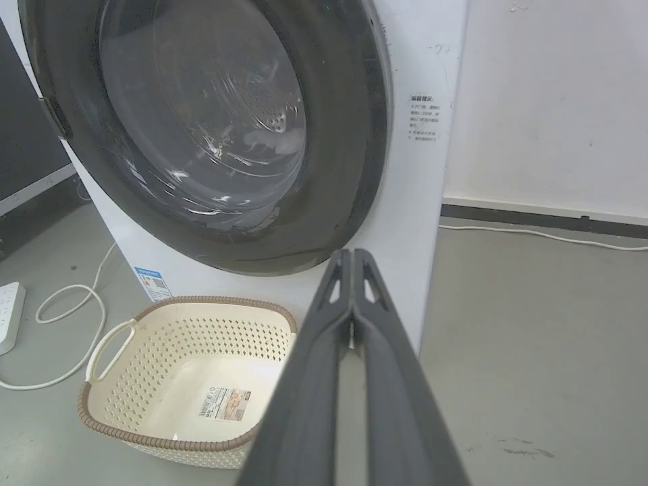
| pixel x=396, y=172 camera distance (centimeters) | 38.1 |
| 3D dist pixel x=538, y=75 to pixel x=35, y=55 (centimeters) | 90.8 |
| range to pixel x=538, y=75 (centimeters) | 70.1 |
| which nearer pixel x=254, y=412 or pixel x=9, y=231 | pixel x=254, y=412 |
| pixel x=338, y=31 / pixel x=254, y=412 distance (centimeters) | 58.1 |
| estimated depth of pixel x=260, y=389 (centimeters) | 61.7 |
